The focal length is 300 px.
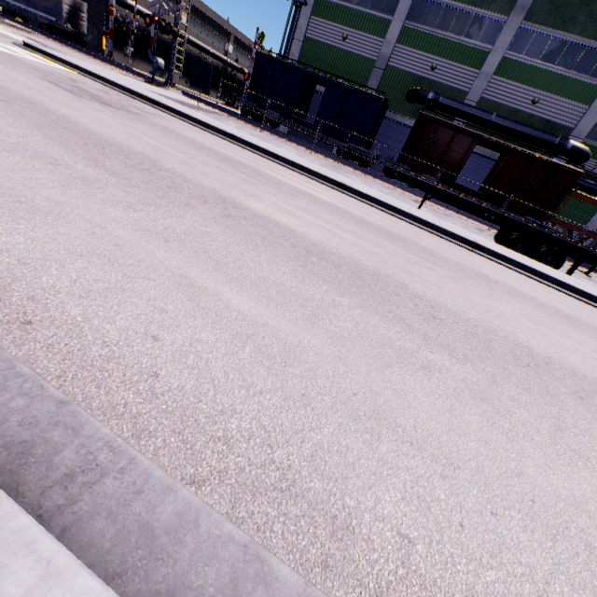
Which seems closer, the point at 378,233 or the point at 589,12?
the point at 378,233

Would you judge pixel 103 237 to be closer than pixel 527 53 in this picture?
Yes

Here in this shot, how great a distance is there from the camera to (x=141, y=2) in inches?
1421

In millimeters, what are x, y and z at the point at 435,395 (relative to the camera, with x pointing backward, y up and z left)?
(-2488, -813, -1139)

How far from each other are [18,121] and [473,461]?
735cm

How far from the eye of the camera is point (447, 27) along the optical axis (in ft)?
75.6

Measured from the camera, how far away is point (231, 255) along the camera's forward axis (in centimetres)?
338

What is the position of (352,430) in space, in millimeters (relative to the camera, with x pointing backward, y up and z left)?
(-1879, -831, -338)

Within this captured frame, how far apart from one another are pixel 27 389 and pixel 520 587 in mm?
2487

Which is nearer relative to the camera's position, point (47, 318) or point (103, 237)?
point (47, 318)

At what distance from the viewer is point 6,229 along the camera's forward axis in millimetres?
2363

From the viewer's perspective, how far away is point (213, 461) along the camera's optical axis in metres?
1.43

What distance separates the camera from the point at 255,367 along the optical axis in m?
2.05

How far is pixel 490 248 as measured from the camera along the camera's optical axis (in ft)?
32.6

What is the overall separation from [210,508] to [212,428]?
411 millimetres

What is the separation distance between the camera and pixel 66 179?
354 cm

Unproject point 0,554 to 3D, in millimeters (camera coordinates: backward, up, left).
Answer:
(-767, -658, 766)

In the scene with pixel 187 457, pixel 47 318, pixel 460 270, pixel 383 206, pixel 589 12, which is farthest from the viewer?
pixel 589 12

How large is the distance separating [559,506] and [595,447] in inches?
48.0

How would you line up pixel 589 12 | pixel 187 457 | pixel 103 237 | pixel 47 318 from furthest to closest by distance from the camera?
pixel 589 12
pixel 103 237
pixel 47 318
pixel 187 457

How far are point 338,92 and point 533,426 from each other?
26.3 m

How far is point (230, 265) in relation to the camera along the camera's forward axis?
3.16 meters

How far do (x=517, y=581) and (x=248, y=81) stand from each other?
124 ft
